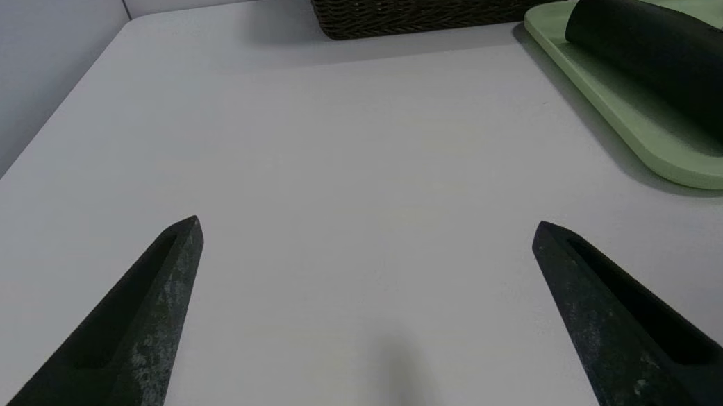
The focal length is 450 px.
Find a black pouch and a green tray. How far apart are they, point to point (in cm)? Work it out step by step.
Black pouch: at (708, 71), depth ≈ 25.7 cm
Green tray: at (677, 150), depth ≈ 25.8 cm
Offset in the image plane ≈ 4.9 cm
Depth offset = 25.8 − 25.7 = 0.1 cm
Total distance = √(offset in the image plane² + depth offset²) = √(4.9² + 0.1²) = 4.9 cm
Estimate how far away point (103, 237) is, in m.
0.27
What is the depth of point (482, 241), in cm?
22.9
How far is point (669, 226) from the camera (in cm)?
22.1
